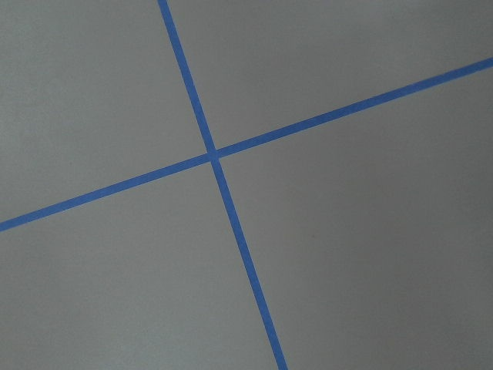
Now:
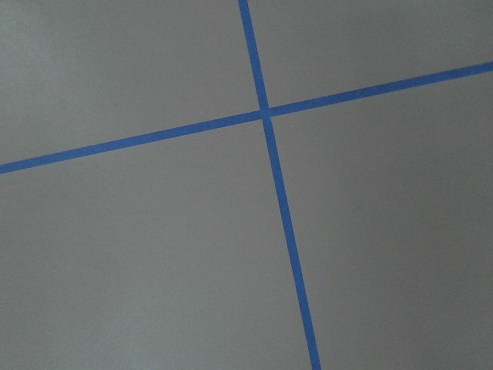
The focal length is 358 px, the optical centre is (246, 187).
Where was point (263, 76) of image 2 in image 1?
[207, 121]
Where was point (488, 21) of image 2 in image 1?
[415, 43]
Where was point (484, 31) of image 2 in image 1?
[412, 52]
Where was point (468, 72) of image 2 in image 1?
[402, 94]
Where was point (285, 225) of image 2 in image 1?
[245, 260]
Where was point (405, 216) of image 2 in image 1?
[359, 238]
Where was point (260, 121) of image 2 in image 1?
[209, 163]
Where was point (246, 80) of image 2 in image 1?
[190, 126]
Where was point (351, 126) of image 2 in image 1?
[296, 158]
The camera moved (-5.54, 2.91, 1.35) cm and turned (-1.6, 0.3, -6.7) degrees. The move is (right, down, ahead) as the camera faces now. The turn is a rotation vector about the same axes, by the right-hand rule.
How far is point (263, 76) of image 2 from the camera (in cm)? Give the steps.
Same point in image 1: (207, 121)
Lens distortion: small
Corrected for the turn = (207, 121) rotated by (1.6, -0.3, 6.7) degrees = (213, 106)
Disparity in x = 213 - 263 = -50 px
Pixels from centre = 213 - 246 = -33 px
Depth = (focal length * move right - pixels from centre * move ahead) / disparity = (358 * (-5.54) - (-33) * 1.35) / (-50) = (-1983.32 - (-44.55)) / (-50) = -1938.77 / (-50) = 38.8 cm
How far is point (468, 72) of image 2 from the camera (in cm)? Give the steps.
Same point in image 1: (402, 94)
Lens distortion: small
Corrected for the turn = (402, 94) rotated by (1.6, -0.3, 6.7) degrees = (411, 102)
Disparity in x = 411 - 468 = -57 px
Pixels from centre = 411 - 246 = 165 px
Depth = (focal length * move right - pixels from centre * move ahead) / disparity = (358 * (-5.54) - 165 * 1.35) / (-57) = (-1983.32 - 222.75) / (-57) = -2206.07 / (-57) = 38.7 cm
